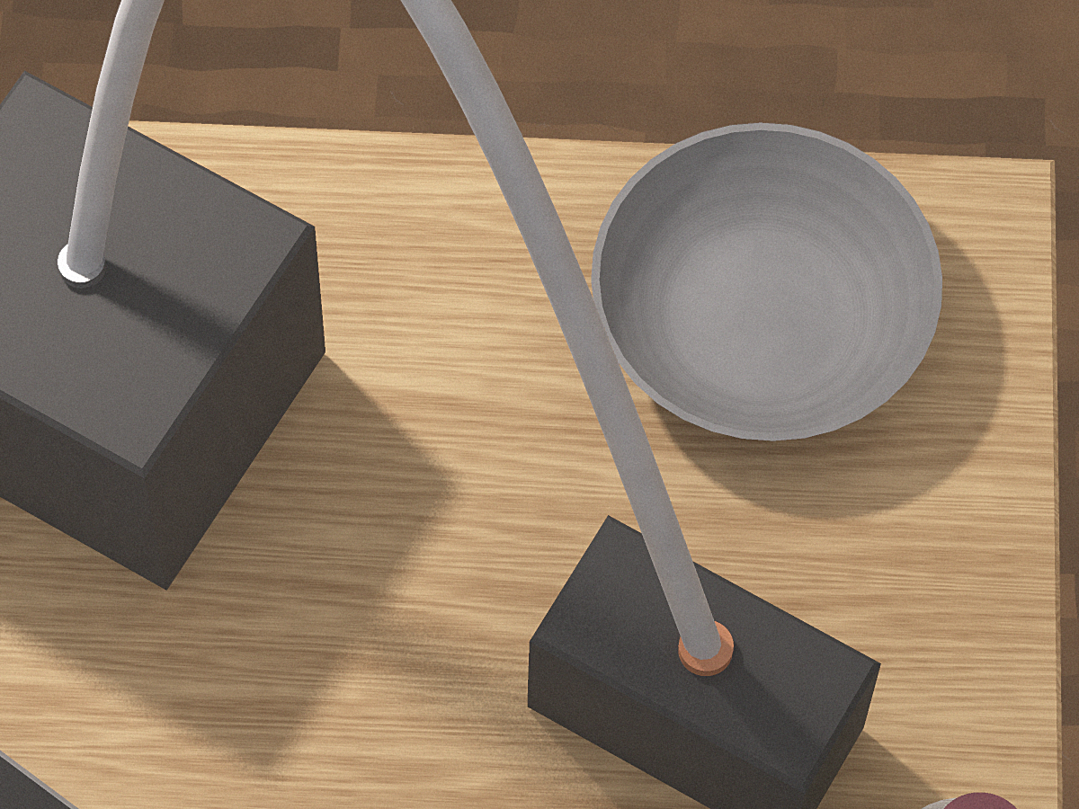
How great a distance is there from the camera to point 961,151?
230.9 centimetres

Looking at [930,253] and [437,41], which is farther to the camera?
[930,253]

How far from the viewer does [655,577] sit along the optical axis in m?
1.353

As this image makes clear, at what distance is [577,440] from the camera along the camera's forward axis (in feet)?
4.753

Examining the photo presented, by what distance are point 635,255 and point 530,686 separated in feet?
0.570

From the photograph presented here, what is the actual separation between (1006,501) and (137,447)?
1.058ft

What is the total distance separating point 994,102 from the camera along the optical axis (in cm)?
232.2

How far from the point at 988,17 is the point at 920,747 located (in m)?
1.011

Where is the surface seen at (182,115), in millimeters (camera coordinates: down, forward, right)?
(-167, 2312, -205)

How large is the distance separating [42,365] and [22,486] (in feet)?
0.270

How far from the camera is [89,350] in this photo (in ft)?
4.404

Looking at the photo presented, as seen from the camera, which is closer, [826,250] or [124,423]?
[124,423]

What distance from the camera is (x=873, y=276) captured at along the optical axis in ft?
4.809

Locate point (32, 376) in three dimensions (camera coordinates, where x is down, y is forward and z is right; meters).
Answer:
(-0.009, 1.338, -0.169)

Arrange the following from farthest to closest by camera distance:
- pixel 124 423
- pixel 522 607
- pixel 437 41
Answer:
pixel 522 607
pixel 124 423
pixel 437 41

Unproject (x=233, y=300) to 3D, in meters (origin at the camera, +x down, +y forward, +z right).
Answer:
(-0.035, 1.350, -0.103)

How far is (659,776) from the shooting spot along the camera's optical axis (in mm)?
1392

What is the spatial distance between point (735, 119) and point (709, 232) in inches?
33.35

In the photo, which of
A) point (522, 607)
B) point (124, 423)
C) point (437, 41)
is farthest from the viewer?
point (522, 607)

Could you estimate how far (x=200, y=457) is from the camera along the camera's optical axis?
137.6 cm

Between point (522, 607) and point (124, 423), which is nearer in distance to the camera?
point (124, 423)

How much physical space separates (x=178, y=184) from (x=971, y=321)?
0.993ft

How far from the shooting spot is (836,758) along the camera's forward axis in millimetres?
1366
